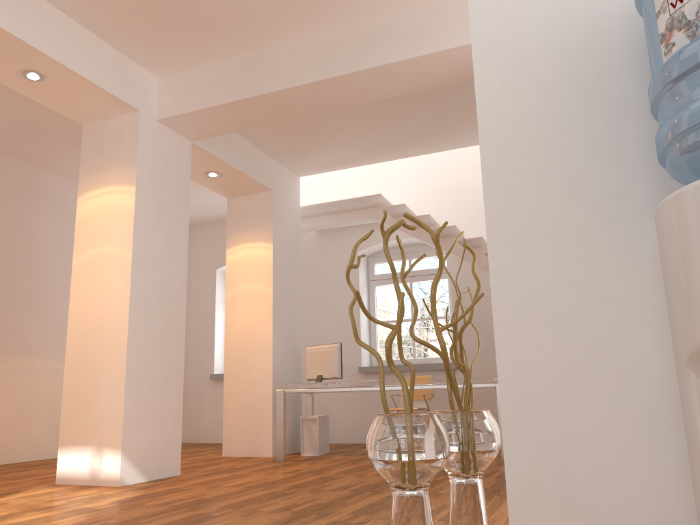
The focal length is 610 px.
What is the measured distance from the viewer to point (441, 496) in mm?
3606

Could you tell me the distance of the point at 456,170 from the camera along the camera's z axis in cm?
831

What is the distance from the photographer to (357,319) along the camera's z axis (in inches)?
333

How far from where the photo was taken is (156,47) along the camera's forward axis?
193 inches

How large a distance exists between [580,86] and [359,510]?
8.32 ft

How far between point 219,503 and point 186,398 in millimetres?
6000

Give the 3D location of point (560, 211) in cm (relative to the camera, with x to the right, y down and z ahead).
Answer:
(48, -12, 139)

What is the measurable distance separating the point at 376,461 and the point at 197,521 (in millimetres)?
1992

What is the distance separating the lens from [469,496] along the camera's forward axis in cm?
159

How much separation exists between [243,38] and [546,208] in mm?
4003

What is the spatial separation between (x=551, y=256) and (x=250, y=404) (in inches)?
226

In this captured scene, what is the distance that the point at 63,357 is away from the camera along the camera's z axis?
24.0ft

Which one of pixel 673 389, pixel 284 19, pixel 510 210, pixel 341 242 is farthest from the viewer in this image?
pixel 341 242

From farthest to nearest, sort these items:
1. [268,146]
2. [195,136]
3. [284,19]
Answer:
[268,146], [195,136], [284,19]

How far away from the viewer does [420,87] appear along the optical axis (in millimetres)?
4832

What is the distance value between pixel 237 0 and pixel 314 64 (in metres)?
0.73

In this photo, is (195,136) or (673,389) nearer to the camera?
(673,389)

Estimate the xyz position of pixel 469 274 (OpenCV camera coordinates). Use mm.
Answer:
(1574, 157, 7953)

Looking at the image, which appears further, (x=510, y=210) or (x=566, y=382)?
(x=510, y=210)

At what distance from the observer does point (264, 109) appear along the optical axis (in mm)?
5134

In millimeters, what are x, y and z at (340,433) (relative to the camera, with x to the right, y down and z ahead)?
(-135, 2315, 8227)

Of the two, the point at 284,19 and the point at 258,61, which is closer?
the point at 284,19

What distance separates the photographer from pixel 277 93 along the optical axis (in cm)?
488
